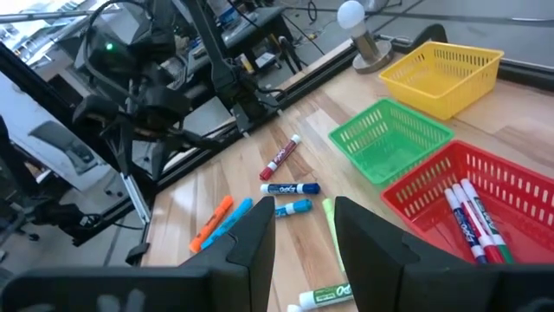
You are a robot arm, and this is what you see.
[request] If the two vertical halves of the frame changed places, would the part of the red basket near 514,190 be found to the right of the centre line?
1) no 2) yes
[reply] 1)
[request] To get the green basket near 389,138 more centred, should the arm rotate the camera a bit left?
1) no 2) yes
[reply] 1)
